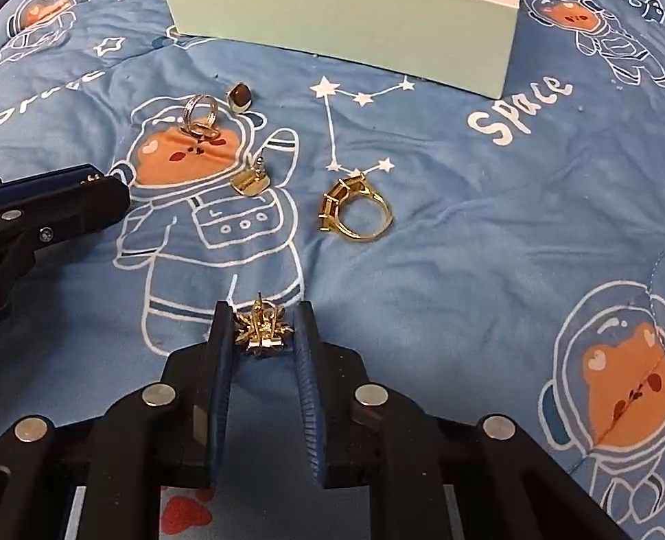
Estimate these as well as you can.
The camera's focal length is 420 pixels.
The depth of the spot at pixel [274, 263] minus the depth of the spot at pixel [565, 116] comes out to -1.3 inches.
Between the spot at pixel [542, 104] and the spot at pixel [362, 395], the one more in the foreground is the spot at pixel [362, 395].
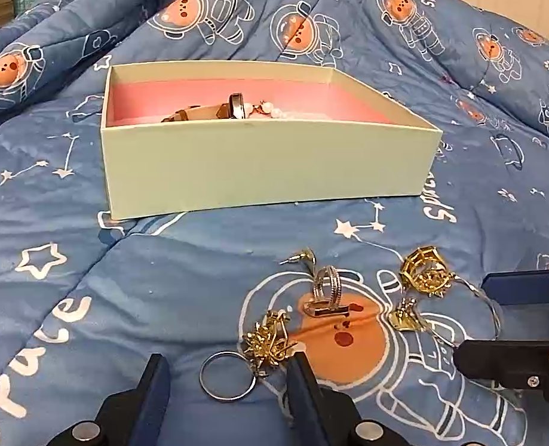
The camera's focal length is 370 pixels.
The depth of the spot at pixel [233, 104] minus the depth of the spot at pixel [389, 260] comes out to 2.0 inches.
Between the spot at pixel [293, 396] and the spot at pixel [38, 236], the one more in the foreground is the spot at pixel [293, 396].
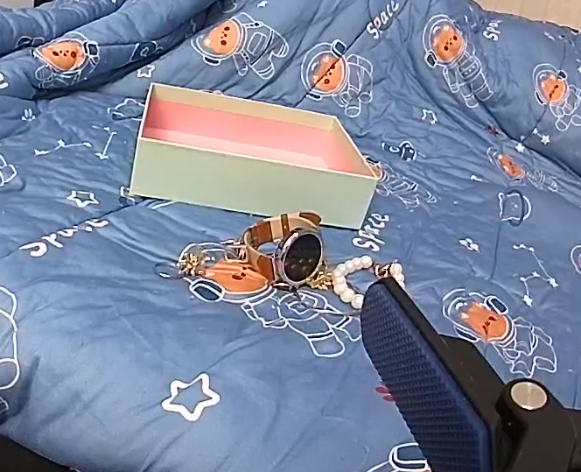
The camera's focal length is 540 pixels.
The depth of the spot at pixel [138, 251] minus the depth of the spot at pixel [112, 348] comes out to 3.4 inches.
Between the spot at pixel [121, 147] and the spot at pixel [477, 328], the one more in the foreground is the spot at pixel [477, 328].
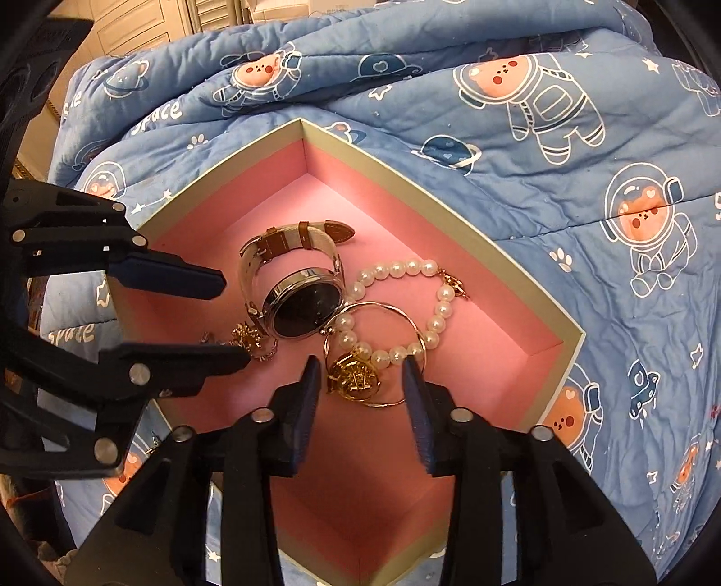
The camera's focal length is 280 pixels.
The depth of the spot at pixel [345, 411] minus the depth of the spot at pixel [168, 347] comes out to 2.0 inches.
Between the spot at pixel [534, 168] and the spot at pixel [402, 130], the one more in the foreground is the spot at pixel [534, 168].
